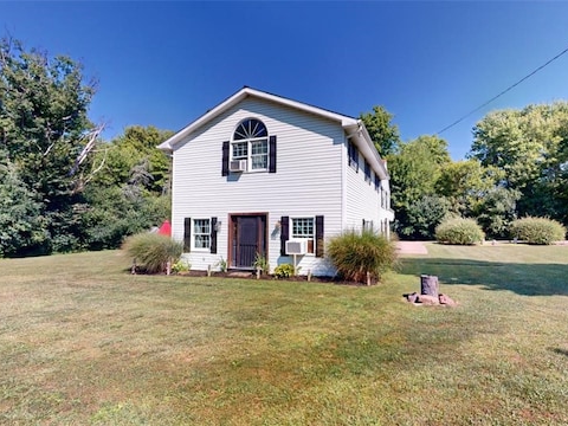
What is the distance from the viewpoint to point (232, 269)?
11.2 m

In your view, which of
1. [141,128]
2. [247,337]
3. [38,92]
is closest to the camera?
[247,337]

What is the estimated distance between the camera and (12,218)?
17.3 m

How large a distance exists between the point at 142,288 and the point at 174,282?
1043mm

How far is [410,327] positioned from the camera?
4.77 metres

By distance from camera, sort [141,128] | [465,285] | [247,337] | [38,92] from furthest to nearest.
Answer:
[141,128]
[38,92]
[465,285]
[247,337]

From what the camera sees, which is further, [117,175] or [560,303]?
[117,175]

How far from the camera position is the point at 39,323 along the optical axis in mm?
5725

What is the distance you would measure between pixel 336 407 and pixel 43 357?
12.3ft

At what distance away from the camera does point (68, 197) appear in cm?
2149

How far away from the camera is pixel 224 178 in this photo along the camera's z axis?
1156cm

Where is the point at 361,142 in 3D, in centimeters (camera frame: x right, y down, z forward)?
(296, -264, 1137)

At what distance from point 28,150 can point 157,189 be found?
1579 centimetres

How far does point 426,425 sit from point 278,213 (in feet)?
27.8

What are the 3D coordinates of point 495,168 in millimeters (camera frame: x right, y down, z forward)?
(20186, -4232, 27371)

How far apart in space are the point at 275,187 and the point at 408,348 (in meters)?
7.51

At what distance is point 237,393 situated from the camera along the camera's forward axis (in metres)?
3.09

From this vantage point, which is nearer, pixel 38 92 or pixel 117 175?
pixel 38 92

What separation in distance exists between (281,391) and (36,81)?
23.6 metres

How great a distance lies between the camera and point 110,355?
4.20 meters

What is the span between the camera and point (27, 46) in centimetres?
1944

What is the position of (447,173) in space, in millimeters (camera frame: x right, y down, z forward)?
(15728, -3787, 27940)
